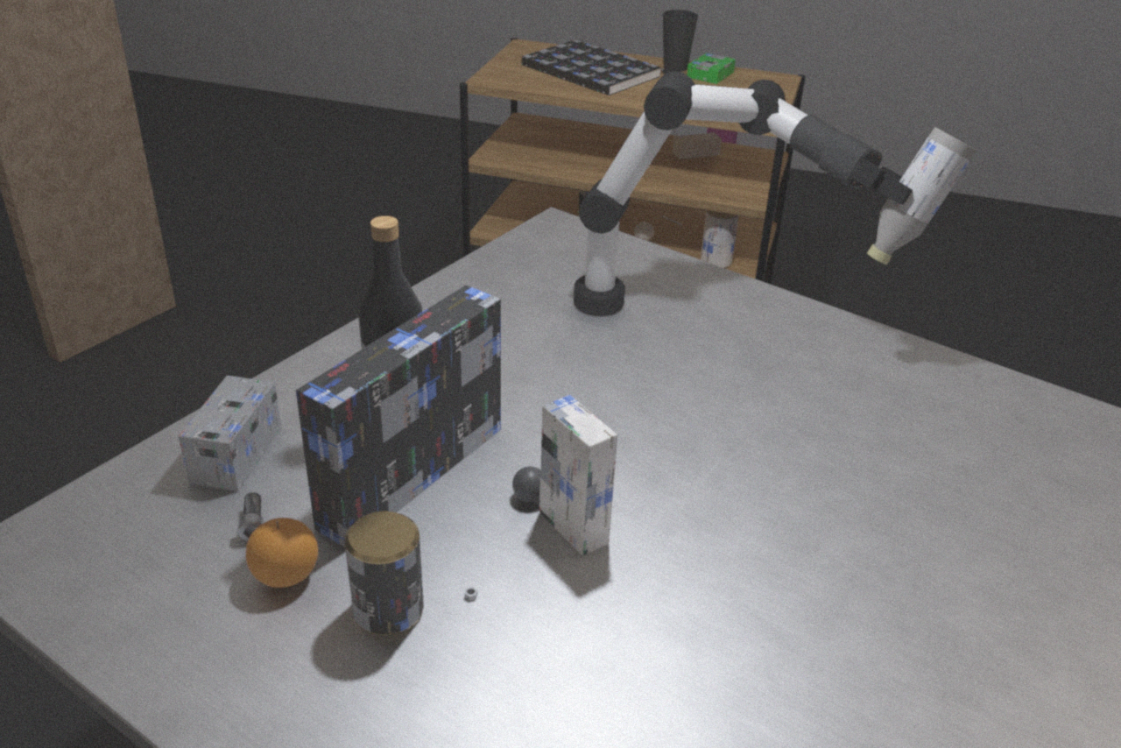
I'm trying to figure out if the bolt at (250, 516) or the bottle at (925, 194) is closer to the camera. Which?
The bolt is nearer the lens.
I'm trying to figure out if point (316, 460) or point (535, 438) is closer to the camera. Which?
Point (316, 460) is nearer the lens.
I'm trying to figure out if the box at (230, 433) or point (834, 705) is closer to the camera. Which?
Point (834, 705) is nearer the lens.
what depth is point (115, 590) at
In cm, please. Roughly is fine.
The camera is 113 centimetres from point (115, 590).
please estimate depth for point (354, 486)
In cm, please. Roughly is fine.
About 116 centimetres.
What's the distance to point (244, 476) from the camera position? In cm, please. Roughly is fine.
Roughly 128 centimetres.
